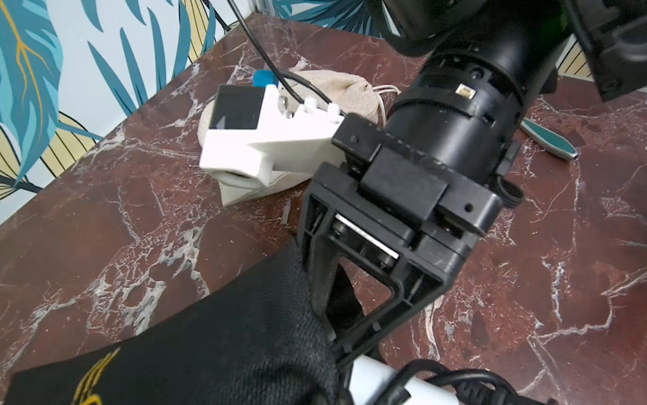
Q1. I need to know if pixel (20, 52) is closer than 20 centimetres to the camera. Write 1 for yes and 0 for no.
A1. 0

